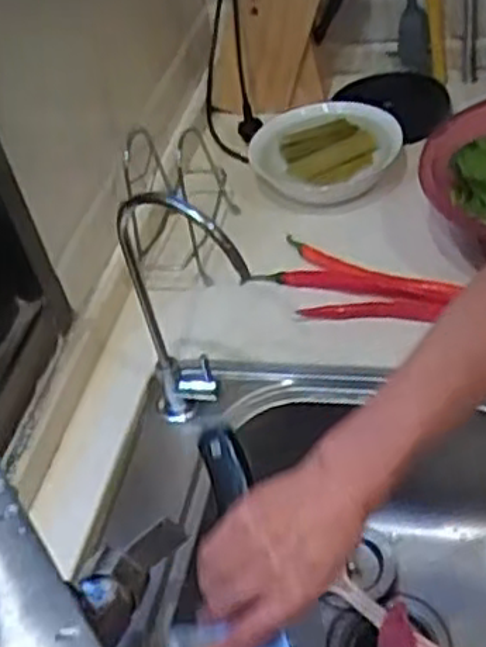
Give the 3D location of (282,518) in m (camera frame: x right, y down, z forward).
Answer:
(0.024, 0.120, 0.543)

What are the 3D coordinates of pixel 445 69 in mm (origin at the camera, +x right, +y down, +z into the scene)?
(271, -340, 1145)

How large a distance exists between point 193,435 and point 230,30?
56.9 cm

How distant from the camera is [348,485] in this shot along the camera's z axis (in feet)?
1.77

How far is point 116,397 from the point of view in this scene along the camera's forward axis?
0.85 meters

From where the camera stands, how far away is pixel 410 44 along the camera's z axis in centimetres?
114.0

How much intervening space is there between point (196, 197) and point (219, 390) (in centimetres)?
32.7

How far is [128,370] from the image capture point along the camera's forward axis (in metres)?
0.88

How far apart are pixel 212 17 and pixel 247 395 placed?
61.4 cm

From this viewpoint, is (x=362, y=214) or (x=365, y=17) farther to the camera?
(x=365, y=17)

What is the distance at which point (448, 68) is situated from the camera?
114.4 cm

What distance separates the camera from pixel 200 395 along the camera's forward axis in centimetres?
82.4

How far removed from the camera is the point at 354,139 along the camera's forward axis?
3.334 ft

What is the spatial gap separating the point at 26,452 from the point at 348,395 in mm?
298

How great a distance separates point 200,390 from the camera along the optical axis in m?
0.82

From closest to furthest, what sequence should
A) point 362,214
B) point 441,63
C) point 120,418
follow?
point 120,418, point 362,214, point 441,63

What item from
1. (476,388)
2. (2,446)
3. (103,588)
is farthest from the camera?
(2,446)

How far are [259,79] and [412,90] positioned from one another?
0.655ft

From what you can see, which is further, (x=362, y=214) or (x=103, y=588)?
(x=362, y=214)

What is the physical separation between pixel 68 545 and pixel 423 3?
79.2 centimetres

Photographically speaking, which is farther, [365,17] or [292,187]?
[365,17]

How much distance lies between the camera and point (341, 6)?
43.37 inches

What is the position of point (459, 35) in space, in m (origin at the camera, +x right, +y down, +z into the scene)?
(0.288, -0.382, 1.133)
